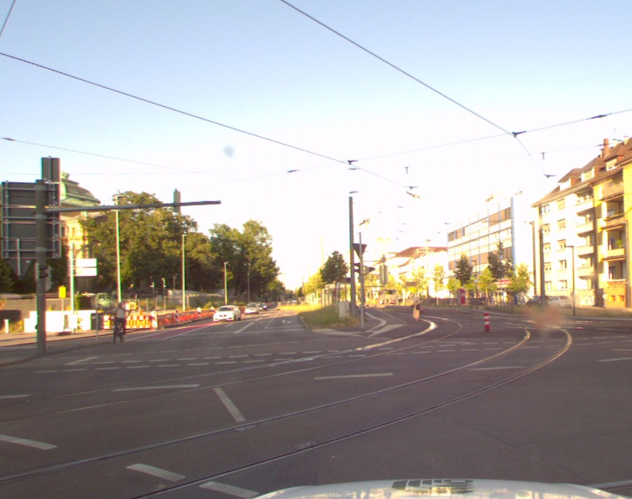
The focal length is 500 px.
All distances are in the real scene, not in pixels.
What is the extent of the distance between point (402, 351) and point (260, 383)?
5.16 metres

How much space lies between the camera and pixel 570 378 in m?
7.73

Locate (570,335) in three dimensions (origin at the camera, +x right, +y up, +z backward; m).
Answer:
(8.78, -2.89, -15.52)

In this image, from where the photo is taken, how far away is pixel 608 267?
48.9 metres

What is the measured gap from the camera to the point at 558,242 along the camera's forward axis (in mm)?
63876

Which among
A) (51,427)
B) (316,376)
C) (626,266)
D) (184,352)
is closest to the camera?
(51,427)

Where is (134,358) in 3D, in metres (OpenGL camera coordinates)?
(-5.22, -3.31, -16.29)

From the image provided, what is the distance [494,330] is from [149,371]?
1284 centimetres

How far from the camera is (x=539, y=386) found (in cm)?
741

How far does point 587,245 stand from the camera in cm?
5658

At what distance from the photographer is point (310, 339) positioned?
780 inches

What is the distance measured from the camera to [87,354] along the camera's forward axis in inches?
754

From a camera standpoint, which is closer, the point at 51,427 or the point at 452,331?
the point at 51,427

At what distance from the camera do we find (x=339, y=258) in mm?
42181

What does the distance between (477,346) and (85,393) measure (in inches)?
368

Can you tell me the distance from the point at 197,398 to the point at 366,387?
8.92 ft

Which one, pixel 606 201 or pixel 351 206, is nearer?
pixel 351 206

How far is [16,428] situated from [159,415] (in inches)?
64.6

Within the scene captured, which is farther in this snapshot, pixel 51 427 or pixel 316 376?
pixel 316 376

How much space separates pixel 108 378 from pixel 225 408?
5.57 m

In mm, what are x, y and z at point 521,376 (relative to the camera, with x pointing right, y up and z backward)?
(3730, -2268, -8314)

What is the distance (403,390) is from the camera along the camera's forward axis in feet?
25.8

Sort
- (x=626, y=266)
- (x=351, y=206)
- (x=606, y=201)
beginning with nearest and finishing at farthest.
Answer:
(x=351, y=206) < (x=626, y=266) < (x=606, y=201)
